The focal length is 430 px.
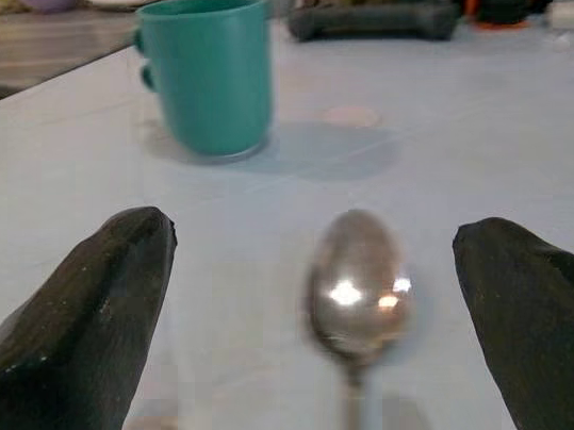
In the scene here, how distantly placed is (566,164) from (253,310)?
210 millimetres

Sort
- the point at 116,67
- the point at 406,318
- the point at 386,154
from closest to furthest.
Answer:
the point at 406,318 → the point at 386,154 → the point at 116,67

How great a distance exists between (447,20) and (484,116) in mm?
211

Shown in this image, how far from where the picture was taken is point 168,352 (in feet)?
0.56

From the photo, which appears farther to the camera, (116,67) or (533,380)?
(116,67)

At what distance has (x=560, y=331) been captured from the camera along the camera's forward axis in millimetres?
67

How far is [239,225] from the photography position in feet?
0.76

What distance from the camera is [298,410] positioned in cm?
14.7

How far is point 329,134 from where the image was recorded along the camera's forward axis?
313mm

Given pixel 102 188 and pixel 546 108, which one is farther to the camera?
pixel 546 108

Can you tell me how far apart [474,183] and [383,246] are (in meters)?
0.10

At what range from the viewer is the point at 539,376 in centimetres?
7.2

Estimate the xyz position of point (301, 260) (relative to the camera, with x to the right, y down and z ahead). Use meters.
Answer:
(0.007, 0.021, 0.205)

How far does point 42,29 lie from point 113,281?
0.88 meters

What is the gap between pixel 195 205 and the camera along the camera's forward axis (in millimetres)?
250

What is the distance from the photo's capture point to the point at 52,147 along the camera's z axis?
329 mm

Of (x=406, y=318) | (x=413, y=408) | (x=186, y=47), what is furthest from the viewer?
(x=186, y=47)

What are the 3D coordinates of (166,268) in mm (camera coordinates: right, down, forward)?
(-28, 12, 100)

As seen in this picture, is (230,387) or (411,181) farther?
(411,181)

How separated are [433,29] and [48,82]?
44.0 centimetres

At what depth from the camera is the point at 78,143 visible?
0.33 m

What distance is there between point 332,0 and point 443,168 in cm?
44.3

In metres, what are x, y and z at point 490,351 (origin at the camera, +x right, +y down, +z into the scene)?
(0.041, 0.028, 0.088)
